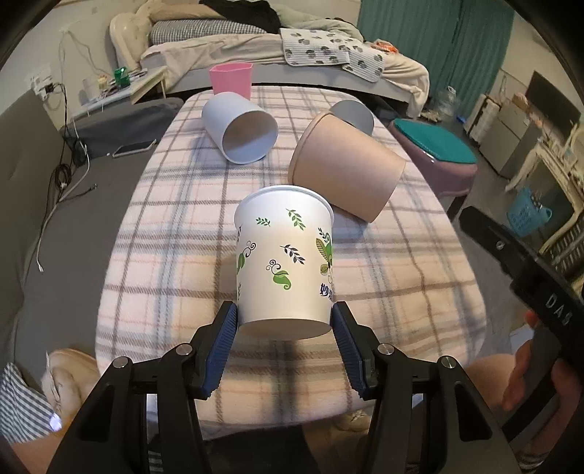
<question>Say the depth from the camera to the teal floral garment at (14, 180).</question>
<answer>no teal floral garment in this image</answer>
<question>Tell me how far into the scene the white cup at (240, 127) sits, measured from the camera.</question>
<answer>0.243 m</answer>
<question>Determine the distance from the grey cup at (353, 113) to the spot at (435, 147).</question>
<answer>0.367 m</answer>
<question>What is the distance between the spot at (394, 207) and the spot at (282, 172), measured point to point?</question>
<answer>0.135 m</answer>
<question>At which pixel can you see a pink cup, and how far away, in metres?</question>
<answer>(231, 80), 0.247 m</answer>
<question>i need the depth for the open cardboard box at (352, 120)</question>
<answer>no open cardboard box in view</answer>
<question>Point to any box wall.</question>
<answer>not visible</answer>
